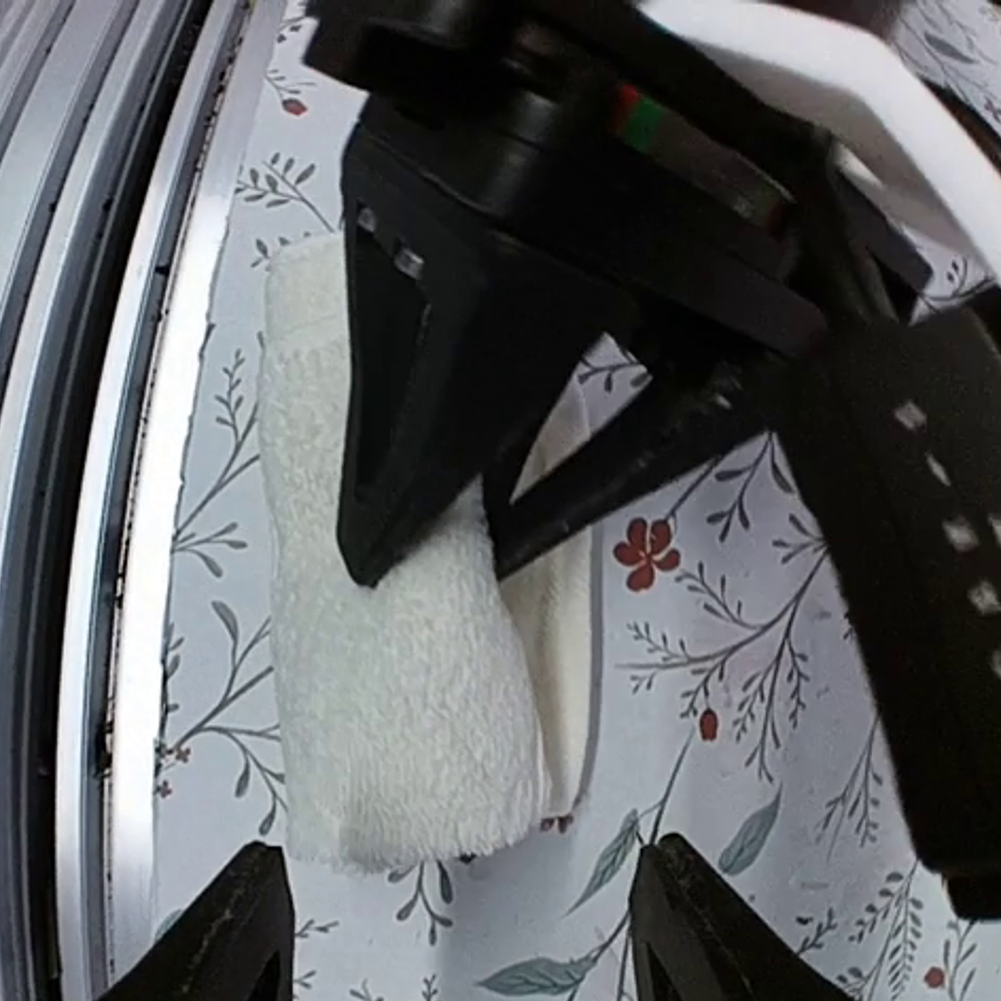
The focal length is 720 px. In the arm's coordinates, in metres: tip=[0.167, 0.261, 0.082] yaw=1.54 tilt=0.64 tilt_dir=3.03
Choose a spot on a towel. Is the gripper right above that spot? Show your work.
Towel: pixel (433, 709)
Spot straight below the gripper: (454, 832)
Error right in the picture: about -0.004 m
Error up in the picture: about 0.023 m
Picture right, in the arm's axes = (cos(yaw), sin(yaw)) = (cos(1.54), sin(1.54)) = (0.031, 1.000)
Picture up, in the arm's axes = (-sin(yaw), cos(yaw)) = (-1.000, 0.031)
Move = error right * picture right + error up * picture up = -0.004 * (0.031, 1.000) + 0.023 * (-1.000, 0.031) = (-0.023, -0.003) m
Target = tip + move = (0.167, 0.261) + (-0.023, -0.003) = (0.144, 0.258) m
Distance to move = sqrt((-0.023)^2 + (-0.003)^2) = 0.023 m
Lined up (within 0.02 m)? 0.023 >= 0.02, so no
